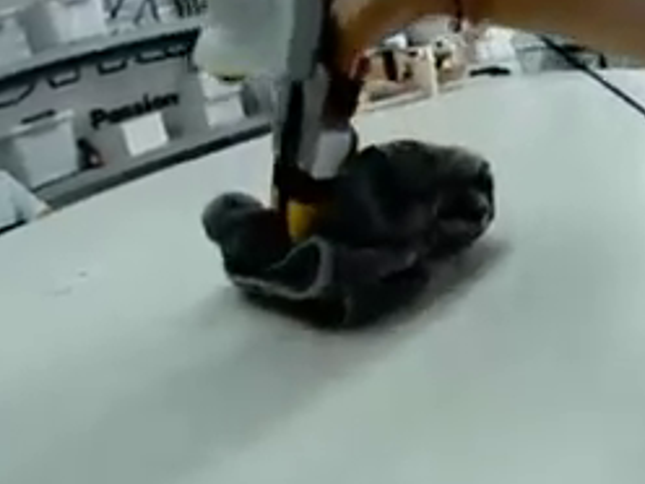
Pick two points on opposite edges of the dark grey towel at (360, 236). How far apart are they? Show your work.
Actual span ~ 21.2 cm
Opposite edges: (232, 279), (494, 193)
Span in the image = sqrt((494 - 232)**2 + (279 - 193)**2) = 276 px
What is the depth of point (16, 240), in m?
0.917
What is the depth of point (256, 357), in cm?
34.4
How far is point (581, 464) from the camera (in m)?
0.187
